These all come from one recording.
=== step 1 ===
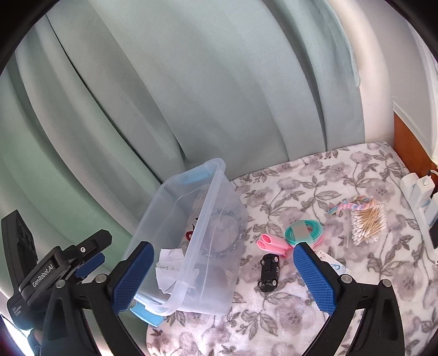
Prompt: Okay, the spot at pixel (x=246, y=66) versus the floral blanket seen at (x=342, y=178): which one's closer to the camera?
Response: The spot at pixel (x=246, y=66).

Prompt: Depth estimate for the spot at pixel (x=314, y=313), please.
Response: Around 18.8 centimeters.

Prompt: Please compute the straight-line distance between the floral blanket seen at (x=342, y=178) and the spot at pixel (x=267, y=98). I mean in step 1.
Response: Around 25.0 centimeters.

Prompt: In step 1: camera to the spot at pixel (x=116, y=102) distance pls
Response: Around 33.7 centimeters.

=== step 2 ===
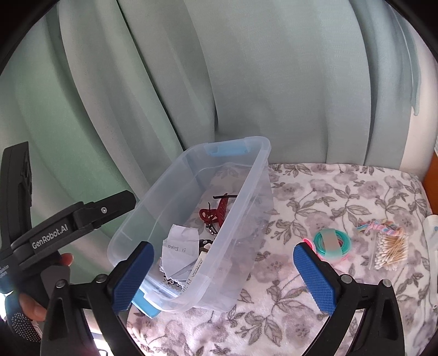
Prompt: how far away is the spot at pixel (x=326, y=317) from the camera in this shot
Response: Around 17.0 centimeters.

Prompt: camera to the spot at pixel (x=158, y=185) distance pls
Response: Around 32.5 centimeters.

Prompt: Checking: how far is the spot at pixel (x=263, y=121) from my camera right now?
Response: Around 36.1 centimeters.

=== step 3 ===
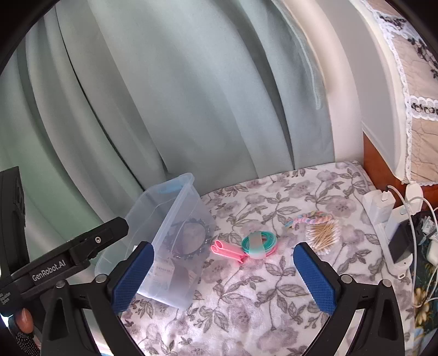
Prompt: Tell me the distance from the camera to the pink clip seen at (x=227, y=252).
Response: Around 29.4 centimeters.

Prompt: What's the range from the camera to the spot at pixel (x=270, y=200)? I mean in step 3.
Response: Around 44.0 centimeters.

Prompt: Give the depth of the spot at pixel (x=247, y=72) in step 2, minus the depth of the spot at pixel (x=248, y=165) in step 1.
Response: -22.2 centimeters.

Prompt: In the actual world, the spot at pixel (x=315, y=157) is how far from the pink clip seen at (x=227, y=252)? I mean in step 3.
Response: Around 35.4 centimeters.

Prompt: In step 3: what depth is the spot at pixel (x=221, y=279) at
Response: Around 32.9 centimeters.

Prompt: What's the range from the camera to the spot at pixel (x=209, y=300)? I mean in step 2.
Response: Around 18.1 centimeters.

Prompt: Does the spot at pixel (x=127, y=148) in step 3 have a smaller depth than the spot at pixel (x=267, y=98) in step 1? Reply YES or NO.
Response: NO.

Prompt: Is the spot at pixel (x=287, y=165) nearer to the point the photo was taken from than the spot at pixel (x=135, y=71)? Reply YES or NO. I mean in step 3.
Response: NO.

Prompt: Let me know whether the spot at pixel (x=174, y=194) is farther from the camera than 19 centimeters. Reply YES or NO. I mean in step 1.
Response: YES.

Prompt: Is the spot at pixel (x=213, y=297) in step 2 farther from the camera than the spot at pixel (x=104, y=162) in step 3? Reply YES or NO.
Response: NO.

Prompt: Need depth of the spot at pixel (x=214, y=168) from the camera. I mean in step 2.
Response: Around 40.3 centimeters.

